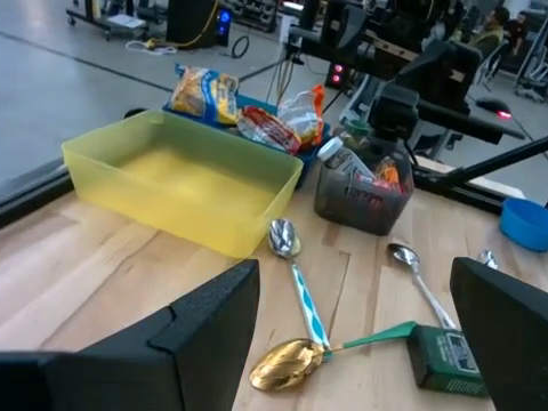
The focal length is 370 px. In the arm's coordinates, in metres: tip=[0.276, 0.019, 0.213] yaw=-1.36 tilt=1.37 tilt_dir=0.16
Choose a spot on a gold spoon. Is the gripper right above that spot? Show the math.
Gold spoon: at (291, 361)
Going straight down, the gripper lands: below the picture
Gap right in the picture ≈ 0.013 m
Gap up in the picture ≈ 0.124 m
Picture right, in the arm's axes = (cos(yaw), sin(yaw)) = (cos(-1.36), sin(-1.36)) = (0.209, -0.978)
Picture up, in the arm's axes = (-sin(yaw), cos(yaw)) = (0.978, 0.209)
Move = gap right · picture right + gap up · picture up = 0.013 · (0.209, -0.978) + 0.124 · (0.978, 0.209) = (0.124, 0.013) m
Goal = tip + move = (0.276, 0.019) + (0.124, 0.013) = (0.400, 0.032) m
Distance to move = √(0.124² + 0.013²) = 0.125 m
Lined up (within 0.02 m)? 0.125 ≥ 0.02, so no
